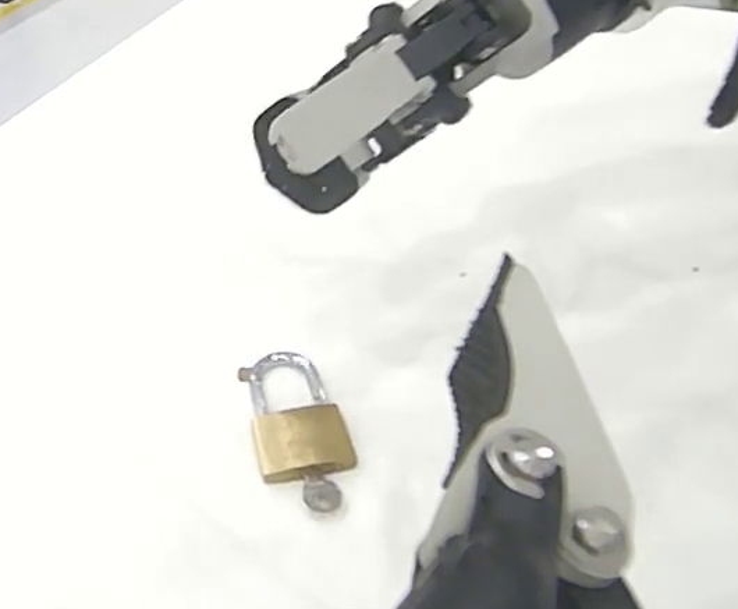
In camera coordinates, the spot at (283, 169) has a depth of 25.9 cm.
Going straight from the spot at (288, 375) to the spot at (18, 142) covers 34.6 cm.
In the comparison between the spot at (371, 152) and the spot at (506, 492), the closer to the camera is the spot at (506, 492).
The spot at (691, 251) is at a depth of 45.2 cm.
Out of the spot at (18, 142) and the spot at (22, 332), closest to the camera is the spot at (22, 332).
